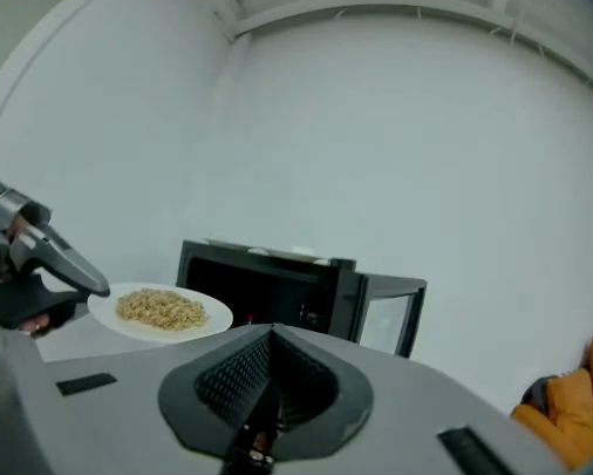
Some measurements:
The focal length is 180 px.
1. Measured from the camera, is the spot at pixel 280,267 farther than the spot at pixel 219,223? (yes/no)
no
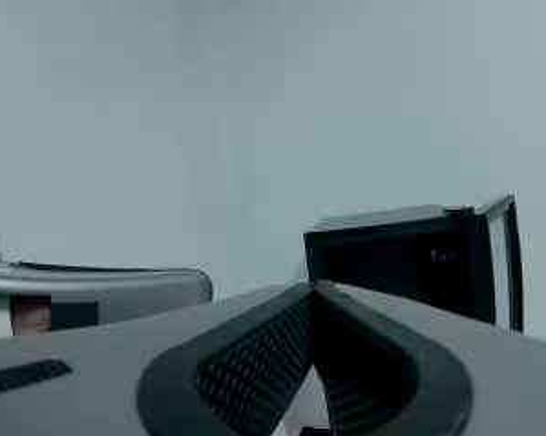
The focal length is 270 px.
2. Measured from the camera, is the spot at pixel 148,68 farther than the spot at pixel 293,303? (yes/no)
yes
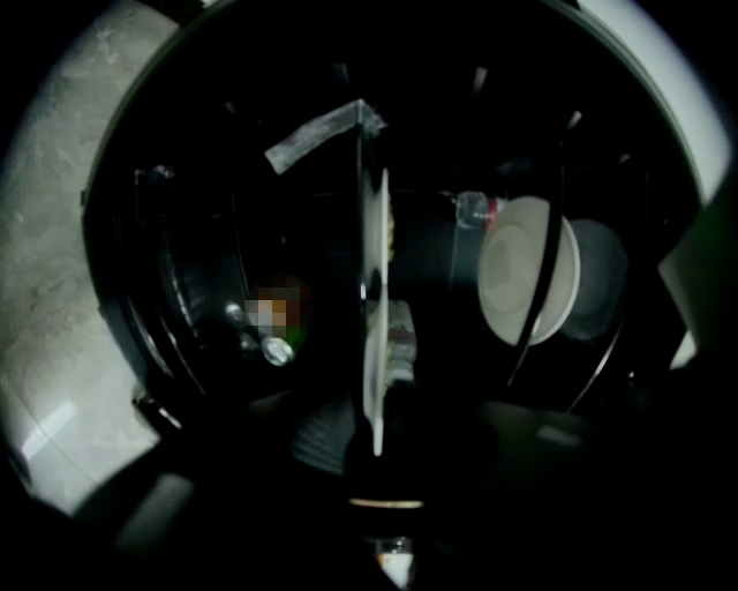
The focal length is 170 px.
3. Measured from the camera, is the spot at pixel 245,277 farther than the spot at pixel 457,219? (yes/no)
no
